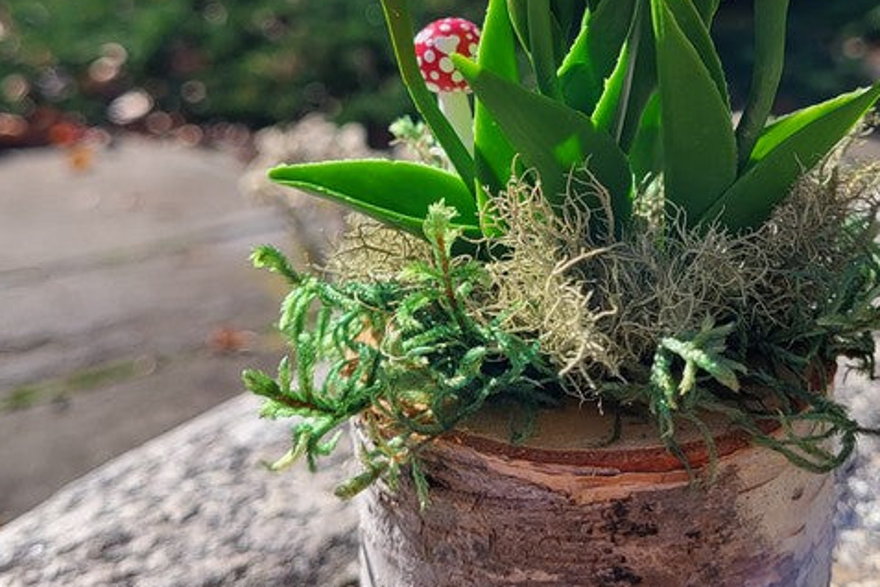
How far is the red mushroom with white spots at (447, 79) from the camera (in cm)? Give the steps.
Opposite edges: (474, 23), (466, 148)
Real size: about 3.1 cm
Apparent size = sqrt((474 - 466)^2 + (148 - 23)^2) = 125 px
Focal length: about 1280 px
Depth = focal length * real size / apparent size = 1280 * 3.1 / 125 = 31.7 cm
